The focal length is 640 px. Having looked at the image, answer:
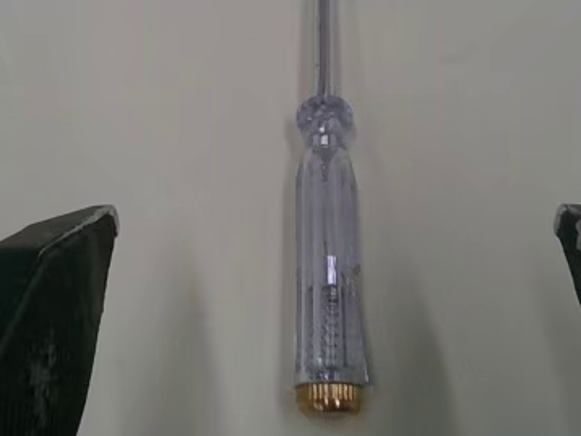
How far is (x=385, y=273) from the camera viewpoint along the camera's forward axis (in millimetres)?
142

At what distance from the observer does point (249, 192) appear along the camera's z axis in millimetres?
148

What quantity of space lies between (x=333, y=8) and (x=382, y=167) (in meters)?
0.048

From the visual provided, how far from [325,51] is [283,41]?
0.45 inches

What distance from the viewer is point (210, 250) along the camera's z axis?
144 millimetres

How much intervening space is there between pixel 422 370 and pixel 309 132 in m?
0.059

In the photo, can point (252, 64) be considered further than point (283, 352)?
Yes

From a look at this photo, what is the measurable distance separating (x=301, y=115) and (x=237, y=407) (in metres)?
0.067

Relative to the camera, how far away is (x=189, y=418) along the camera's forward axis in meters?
0.131

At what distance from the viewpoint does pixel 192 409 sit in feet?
0.433

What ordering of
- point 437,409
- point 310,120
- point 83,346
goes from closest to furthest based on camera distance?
1. point 83,346
2. point 437,409
3. point 310,120

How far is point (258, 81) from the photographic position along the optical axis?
159 millimetres

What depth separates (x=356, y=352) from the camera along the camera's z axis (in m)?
0.133

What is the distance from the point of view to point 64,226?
0.288 ft

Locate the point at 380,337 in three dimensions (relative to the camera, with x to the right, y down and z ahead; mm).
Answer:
(19, 25, 137)

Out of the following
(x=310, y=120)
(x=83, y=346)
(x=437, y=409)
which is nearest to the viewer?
(x=83, y=346)

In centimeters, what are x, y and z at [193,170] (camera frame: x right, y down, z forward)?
(-2.3, -1.1, 15.0)

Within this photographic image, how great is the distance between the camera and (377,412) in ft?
0.433

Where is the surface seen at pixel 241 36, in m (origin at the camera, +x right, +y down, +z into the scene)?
(-0.013, -0.048, 0.164)

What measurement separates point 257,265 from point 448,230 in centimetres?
4.4

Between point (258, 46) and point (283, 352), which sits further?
point (258, 46)

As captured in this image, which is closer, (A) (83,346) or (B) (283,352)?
(A) (83,346)
